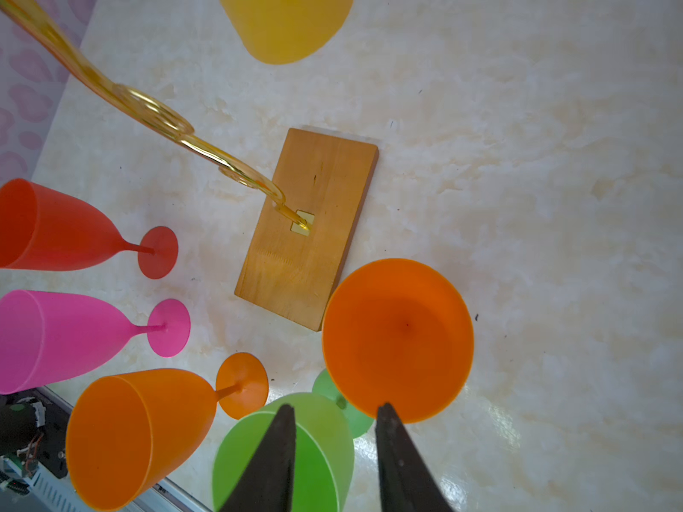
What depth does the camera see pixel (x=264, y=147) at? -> Around 398 mm.
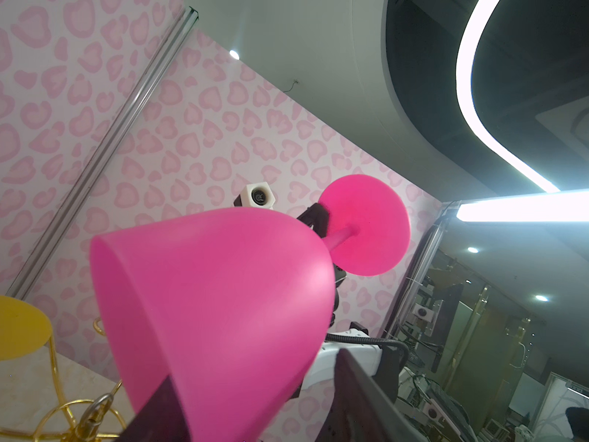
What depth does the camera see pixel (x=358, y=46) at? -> Around 1878 mm.
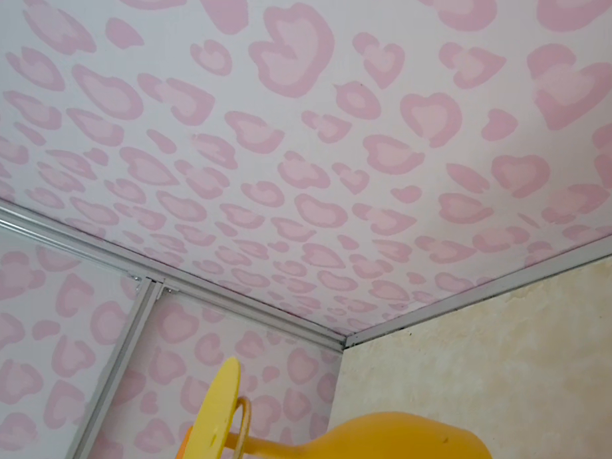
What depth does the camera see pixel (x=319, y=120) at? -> Around 465 mm.
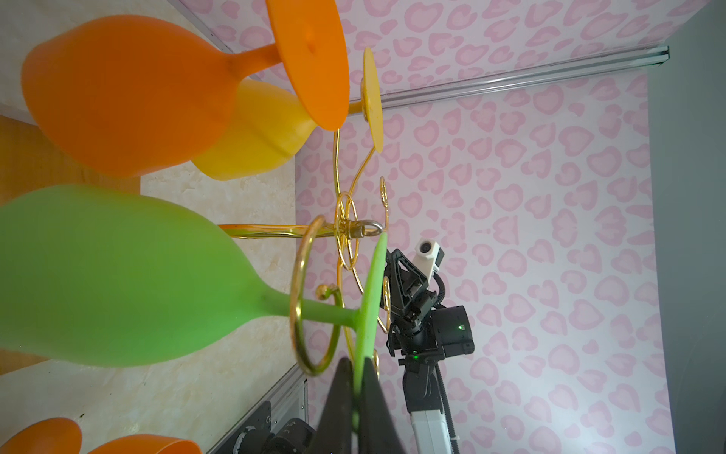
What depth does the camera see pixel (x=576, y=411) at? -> Around 648 mm.
